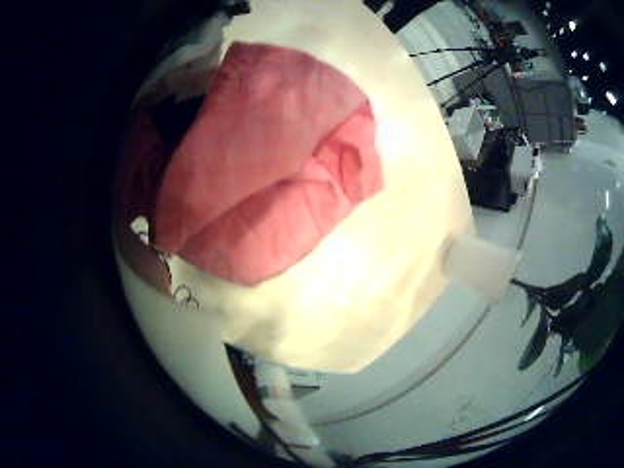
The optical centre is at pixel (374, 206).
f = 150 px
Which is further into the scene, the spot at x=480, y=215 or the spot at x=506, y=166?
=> The spot at x=480, y=215.
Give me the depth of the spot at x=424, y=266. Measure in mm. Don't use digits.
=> Three hundred eighty-five millimetres.
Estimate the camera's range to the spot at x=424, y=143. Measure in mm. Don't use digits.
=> Two hundred ninety-nine millimetres.
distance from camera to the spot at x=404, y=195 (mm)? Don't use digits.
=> Two hundred ninety-eight millimetres.
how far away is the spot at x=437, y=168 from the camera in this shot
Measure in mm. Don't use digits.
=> Three hundred thirty-six millimetres.
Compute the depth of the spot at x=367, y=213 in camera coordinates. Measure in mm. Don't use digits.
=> Two hundred sixty-three millimetres.
